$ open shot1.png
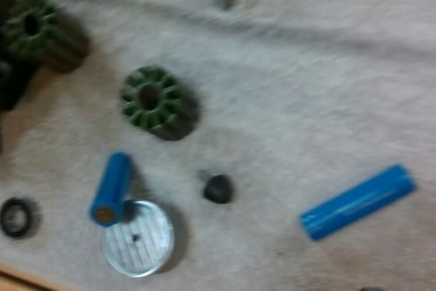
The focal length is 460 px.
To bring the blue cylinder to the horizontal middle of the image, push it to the left.
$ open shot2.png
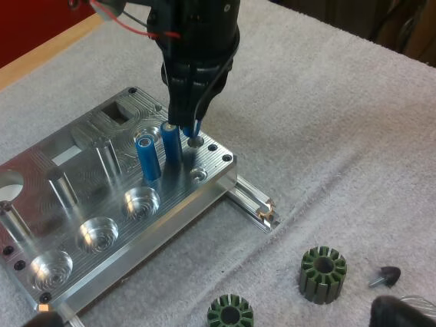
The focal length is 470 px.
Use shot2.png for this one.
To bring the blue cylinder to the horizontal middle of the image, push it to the right.
